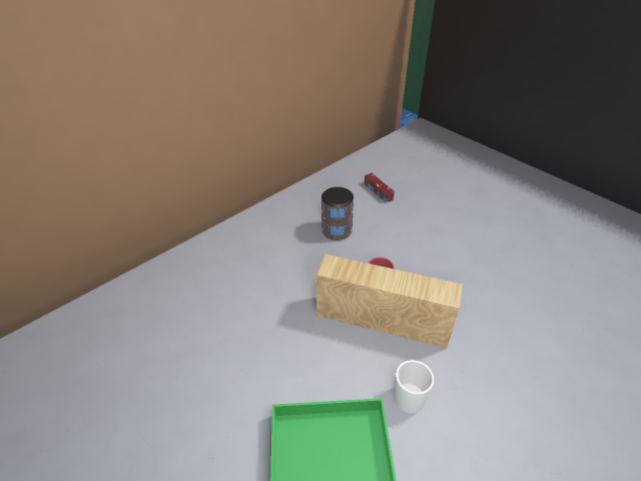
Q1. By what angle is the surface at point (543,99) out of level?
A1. 90°

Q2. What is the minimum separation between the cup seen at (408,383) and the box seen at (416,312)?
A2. 4 inches

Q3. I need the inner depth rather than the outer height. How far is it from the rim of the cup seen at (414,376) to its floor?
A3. 3 inches

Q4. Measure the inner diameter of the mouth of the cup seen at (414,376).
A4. 2 inches

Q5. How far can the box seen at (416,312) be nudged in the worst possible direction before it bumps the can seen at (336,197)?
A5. 7 inches

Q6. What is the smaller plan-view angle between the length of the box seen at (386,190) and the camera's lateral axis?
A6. 59°

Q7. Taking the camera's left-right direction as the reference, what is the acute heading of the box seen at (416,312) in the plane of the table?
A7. 18°

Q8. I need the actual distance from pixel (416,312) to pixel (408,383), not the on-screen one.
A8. 5 inches

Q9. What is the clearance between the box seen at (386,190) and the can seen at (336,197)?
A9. 5 inches

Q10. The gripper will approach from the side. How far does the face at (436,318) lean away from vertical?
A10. 0°

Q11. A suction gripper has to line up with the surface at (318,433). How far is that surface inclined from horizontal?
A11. 0°

